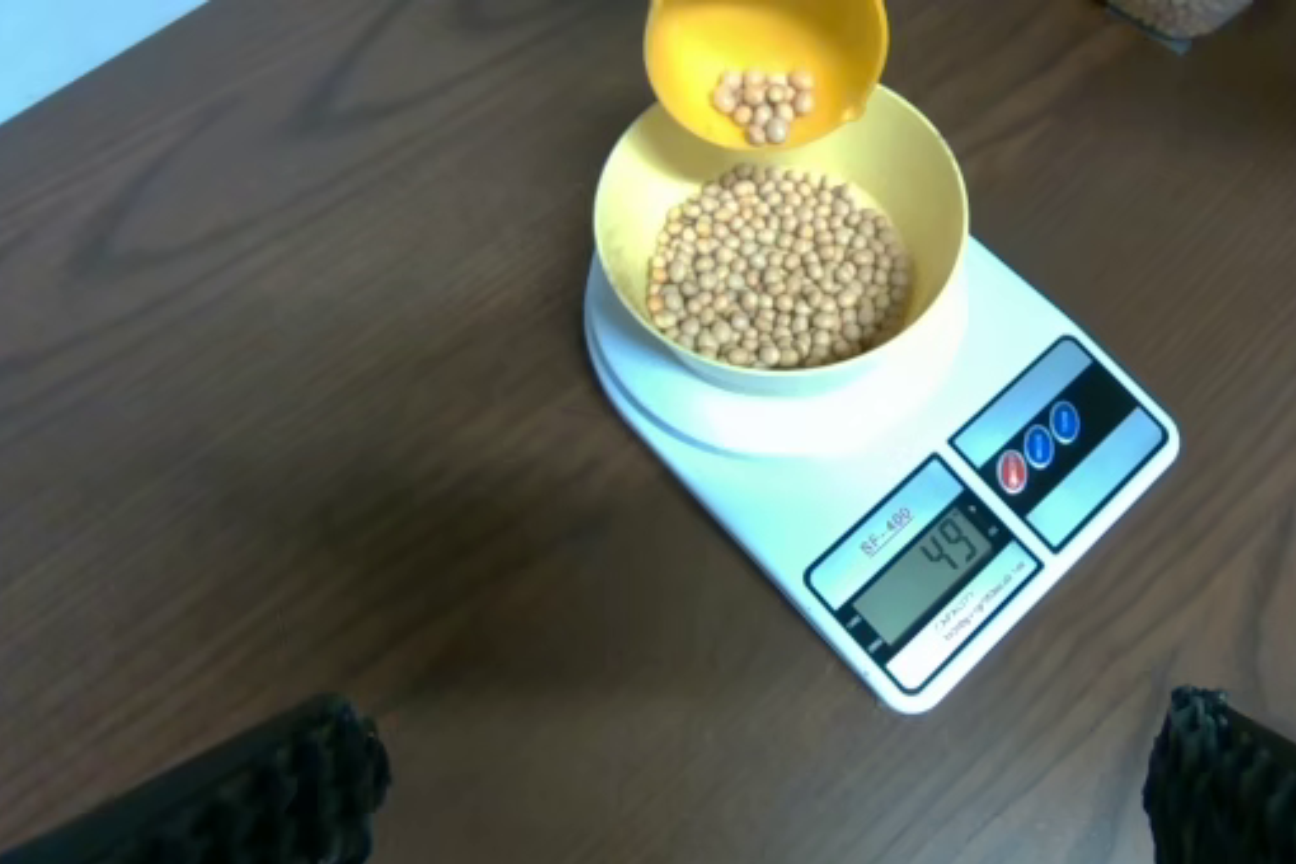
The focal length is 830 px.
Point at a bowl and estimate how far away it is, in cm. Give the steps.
Location: (885, 153)
Opposite edges: (599, 259), (967, 230)
Size in pixels = √((967 - 599)² + (259 - 230)²) = 369 px
Actual size ≈ 11.8 cm
Distance from the camera = focal length × actual size / size in pixels = 830 × 11.8 / 369 = 26.5 cm
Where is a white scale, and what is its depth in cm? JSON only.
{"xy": [913, 491], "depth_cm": 29.2}
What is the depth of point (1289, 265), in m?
0.35
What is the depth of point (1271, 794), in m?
0.08
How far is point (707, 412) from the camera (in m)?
0.28
